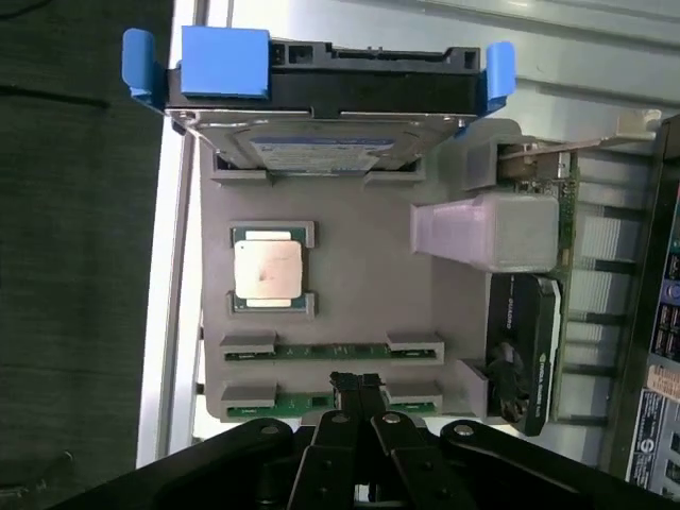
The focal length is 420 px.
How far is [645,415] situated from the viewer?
30.1 cm

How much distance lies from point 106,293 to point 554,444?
1118 mm

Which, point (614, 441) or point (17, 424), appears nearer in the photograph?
point (614, 441)

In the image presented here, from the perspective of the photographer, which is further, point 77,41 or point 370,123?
point 77,41

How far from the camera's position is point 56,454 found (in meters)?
1.131

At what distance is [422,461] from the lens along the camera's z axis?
8.5 centimetres

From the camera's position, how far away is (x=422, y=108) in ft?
0.439

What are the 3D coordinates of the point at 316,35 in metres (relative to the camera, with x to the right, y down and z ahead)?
(-0.015, -0.151, 0.280)

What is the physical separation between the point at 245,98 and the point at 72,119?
3.945ft

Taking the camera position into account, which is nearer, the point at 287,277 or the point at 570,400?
the point at 287,277

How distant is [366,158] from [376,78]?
74 mm

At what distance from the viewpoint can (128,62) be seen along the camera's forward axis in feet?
0.384

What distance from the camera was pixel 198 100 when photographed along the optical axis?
0.423 feet

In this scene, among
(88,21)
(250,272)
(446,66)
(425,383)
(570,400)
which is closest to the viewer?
(446,66)

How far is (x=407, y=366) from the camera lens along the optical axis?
0.946 feet

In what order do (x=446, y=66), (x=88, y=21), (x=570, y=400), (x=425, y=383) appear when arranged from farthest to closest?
(x=88, y=21)
(x=570, y=400)
(x=425, y=383)
(x=446, y=66)

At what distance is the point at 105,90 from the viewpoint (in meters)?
1.078

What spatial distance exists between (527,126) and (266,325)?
0.230 meters

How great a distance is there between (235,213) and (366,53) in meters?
0.168

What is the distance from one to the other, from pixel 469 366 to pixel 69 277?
1.151 m

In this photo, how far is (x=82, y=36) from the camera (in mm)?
1070

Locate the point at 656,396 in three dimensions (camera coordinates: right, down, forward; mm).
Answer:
(230, 99, 299)

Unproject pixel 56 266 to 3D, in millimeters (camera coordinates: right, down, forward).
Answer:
(-751, 17, 1101)
